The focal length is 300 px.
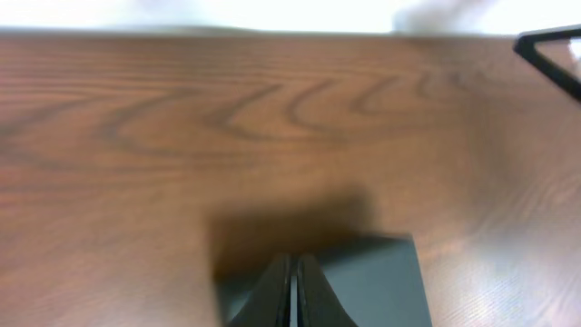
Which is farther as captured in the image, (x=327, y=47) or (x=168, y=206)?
(x=327, y=47)

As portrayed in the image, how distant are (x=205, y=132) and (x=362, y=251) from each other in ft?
0.709

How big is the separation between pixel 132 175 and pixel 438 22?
0.521 metres

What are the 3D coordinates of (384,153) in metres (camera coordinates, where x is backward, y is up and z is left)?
(-0.434, 0.015, -0.135)

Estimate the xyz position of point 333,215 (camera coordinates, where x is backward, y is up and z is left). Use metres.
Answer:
(-0.385, -0.067, -0.053)

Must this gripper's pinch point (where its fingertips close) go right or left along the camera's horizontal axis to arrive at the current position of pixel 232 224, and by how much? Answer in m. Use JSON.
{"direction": "left", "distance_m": 0.067}

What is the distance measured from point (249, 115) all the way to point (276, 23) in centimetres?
13.9

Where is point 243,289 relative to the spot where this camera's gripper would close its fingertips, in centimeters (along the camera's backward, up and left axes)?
(-16.5, -7.7, 4.2)

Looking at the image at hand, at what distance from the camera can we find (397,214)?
1.392 feet

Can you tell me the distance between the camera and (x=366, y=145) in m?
0.424

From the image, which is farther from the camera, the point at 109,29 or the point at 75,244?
the point at 109,29

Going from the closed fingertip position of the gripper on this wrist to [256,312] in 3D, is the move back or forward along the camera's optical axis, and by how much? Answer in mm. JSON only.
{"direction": "back", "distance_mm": 36}

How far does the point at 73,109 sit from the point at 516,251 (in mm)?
680

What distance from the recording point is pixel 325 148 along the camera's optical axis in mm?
397

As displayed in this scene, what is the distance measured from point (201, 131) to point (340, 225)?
21.0cm

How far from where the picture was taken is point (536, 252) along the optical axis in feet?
1.740

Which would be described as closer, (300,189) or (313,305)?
(313,305)

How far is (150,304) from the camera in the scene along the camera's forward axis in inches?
11.43

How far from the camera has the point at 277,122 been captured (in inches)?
14.82

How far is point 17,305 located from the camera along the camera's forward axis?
253 millimetres

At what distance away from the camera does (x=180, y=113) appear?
33.2 cm

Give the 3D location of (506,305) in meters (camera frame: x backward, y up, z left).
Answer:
(-0.479, -0.232, -0.351)

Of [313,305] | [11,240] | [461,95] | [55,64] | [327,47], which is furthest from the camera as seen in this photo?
[461,95]

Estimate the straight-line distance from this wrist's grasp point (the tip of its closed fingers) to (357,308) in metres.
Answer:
0.220

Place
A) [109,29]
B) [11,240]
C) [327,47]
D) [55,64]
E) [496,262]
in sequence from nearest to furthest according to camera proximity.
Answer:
[11,240], [55,64], [109,29], [327,47], [496,262]

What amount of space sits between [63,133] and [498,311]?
0.645 meters

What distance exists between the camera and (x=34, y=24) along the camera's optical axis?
29.4cm
